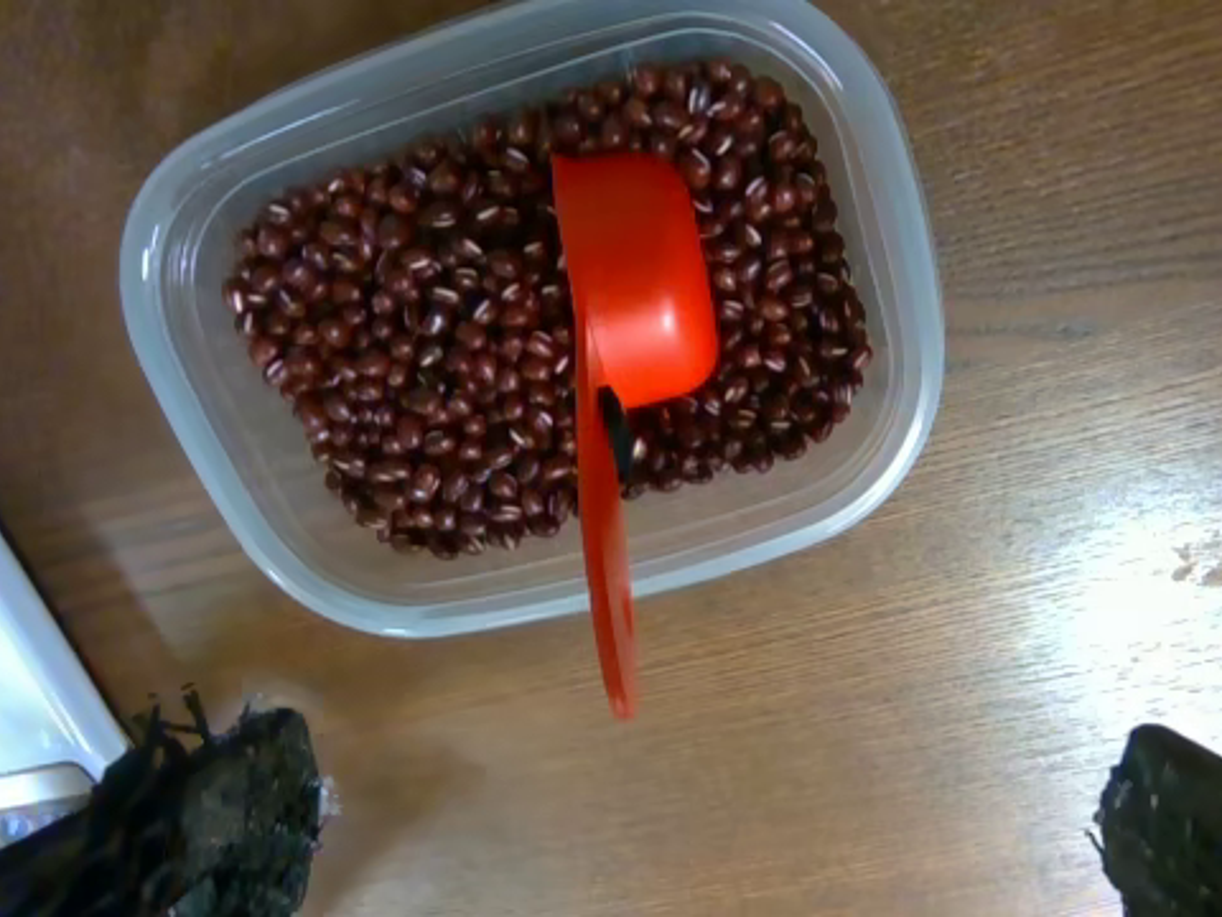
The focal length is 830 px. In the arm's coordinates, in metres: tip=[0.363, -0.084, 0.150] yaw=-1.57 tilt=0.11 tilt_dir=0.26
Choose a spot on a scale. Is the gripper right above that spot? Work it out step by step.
Scale: pixel (21, 737)
Where the gripper would land: (738, 455)
Offset right in the image ≈ -0.237 m
Offset up in the image ≈ -0.114 m
Image right, in the arm's axes = (cos(yaw), sin(yaw)) = (cos(-1.57), sin(-1.57)) = (0.001, -1.000)
Image up, in the arm's axes = (-sin(yaw), cos(yaw)) = (1.000, 0.001)
Move = offset right * image right + offset up * image up = -0.237 * (0.001, -1.000) + (-0.114) * (1.000, 0.001) = (-0.114, 0.237) m
Target = tip + move = (0.363, -0.084) + (-0.114, 0.237) = (0.249, 0.153) m
Length of the move = sqrt((-0.114)^2 + 0.237^2) = 0.263 m
Lined up (within 0.02 m)? 0.263 >= 0.02, so no
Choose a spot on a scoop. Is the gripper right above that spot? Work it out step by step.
Scoop: pixel (637, 271)
Where the gripper would land: (738, 455)
Offset right in the image ≈ -0.020 m
Offset up in the image ≈ 0.045 m
Image right, in the arm's axes = (cos(yaw), sin(yaw)) = (cos(-1.57), sin(-1.57)) = (0.001, -1.000)
Image up, in the arm's axes = (-sin(yaw), cos(yaw)) = (1.000, 0.001)
Move = offset right * image right + offset up * image up = -0.020 * (0.001, -1.000) + 0.045 * (1.000, 0.001) = (0.045, 0.020) m
Target = tip + move = (0.363, -0.084) + (0.045, 0.020) = (0.408, -0.064) m
Length of the move = sqrt(0.045^2 + 0.020^2) = 0.049 m
Lined up (within 0.02 m)? 0.049 >= 0.02, so no
